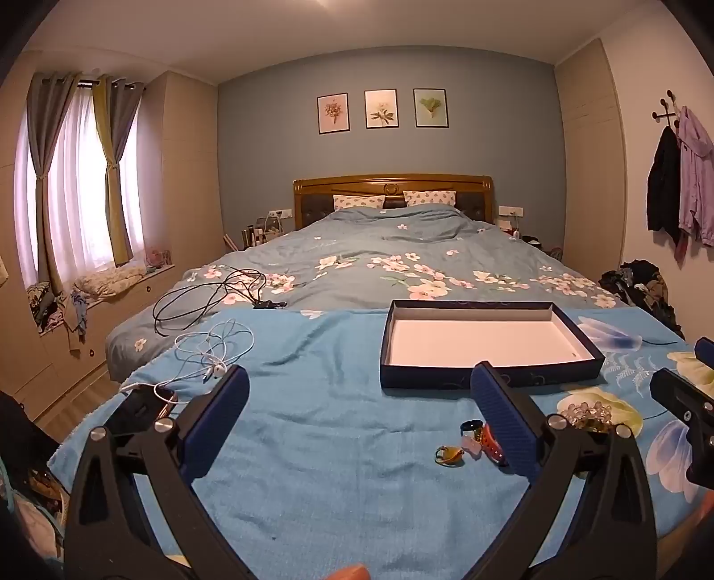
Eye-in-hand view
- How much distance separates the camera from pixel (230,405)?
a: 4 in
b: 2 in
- a
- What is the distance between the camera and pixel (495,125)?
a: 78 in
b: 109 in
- a
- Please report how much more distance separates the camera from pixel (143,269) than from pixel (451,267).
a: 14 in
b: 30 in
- b
